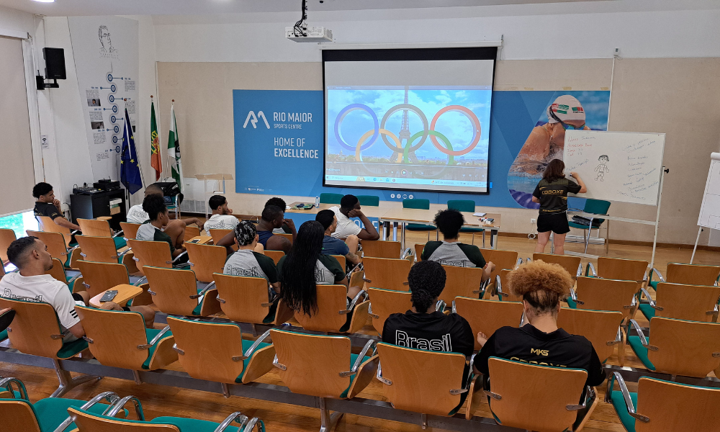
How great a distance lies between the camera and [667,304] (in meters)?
3.90

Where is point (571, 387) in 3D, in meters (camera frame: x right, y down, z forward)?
(1.00, 0.81, 2.36)

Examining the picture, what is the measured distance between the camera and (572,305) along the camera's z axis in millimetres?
4461

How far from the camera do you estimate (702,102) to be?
8.20 meters

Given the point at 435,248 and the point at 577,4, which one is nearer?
the point at 435,248

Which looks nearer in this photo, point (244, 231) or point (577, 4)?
point (244, 231)

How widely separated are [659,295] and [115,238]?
19.5ft

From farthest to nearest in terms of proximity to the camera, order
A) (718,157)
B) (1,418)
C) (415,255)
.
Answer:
1. (718,157)
2. (415,255)
3. (1,418)

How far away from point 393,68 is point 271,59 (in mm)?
2495

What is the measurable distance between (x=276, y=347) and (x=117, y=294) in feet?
4.49

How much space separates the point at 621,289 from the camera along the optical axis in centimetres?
393

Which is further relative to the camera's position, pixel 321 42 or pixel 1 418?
pixel 321 42

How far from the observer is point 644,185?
279 inches

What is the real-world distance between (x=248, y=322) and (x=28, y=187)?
6.08 metres

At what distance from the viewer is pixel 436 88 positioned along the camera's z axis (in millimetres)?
9219

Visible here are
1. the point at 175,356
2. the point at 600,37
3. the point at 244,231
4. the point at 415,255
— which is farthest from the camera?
the point at 600,37

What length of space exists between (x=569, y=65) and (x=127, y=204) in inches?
339

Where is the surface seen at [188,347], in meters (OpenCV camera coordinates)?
(-1.02, 0.78, 2.94)

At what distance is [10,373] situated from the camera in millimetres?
3896

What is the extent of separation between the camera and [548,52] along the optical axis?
340 inches

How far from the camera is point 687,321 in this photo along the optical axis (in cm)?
297

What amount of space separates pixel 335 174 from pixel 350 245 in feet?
15.8

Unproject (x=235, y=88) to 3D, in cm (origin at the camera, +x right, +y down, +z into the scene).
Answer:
(-255, -261, 1019)
